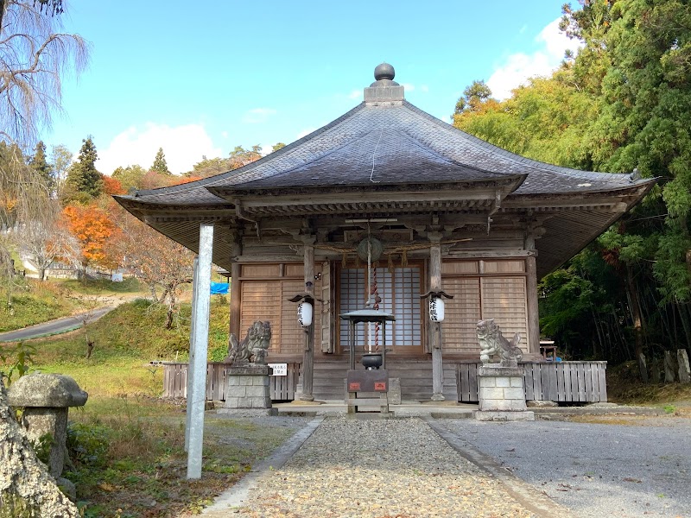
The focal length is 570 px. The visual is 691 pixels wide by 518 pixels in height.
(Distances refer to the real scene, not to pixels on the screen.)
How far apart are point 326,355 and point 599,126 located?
10008 millimetres

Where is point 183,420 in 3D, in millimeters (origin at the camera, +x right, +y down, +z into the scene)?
(-2350, 2350, 8266)

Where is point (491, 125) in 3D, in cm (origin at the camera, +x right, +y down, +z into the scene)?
(654, -600, 2561)

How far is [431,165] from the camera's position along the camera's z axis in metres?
11.6

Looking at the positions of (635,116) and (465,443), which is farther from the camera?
(635,116)

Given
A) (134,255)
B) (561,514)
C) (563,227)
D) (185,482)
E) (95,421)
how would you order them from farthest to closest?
(134,255) > (563,227) > (95,421) > (185,482) > (561,514)

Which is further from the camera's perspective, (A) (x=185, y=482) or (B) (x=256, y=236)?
(B) (x=256, y=236)

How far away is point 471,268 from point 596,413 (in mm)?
3885

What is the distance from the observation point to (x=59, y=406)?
3.46m

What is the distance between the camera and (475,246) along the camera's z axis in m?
12.7

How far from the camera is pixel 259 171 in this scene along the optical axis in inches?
516

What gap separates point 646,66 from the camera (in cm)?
1433

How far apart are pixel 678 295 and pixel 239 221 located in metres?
10.5

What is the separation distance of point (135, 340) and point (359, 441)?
23.1 m

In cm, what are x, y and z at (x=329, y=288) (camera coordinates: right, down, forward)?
(-35, 66, 1264)

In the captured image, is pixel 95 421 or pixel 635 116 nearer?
pixel 95 421

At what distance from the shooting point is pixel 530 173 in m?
12.7

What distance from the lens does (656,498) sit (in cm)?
401

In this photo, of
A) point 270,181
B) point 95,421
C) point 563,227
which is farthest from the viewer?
point 563,227

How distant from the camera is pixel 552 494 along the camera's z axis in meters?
4.10

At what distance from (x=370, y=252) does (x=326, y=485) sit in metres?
7.64

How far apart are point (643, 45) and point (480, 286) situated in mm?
7517

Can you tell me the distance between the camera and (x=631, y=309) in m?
19.2
